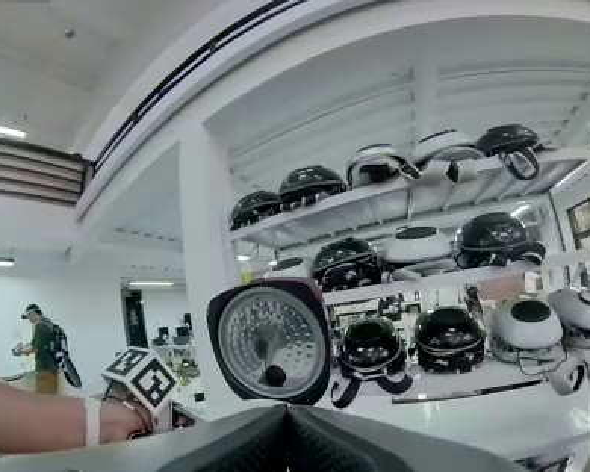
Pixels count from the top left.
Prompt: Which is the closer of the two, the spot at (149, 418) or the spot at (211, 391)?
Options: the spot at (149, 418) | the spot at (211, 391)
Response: the spot at (149, 418)

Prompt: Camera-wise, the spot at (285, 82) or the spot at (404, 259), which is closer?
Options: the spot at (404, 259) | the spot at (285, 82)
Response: the spot at (404, 259)

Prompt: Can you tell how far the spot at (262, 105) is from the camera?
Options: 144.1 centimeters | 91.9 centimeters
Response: 144.1 centimeters

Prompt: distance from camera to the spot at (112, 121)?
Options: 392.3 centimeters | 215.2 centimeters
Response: 392.3 centimeters

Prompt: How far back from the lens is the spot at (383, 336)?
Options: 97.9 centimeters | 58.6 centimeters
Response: 97.9 centimeters

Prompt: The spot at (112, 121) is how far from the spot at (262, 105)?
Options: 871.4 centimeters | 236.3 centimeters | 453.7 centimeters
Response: 453.7 centimeters

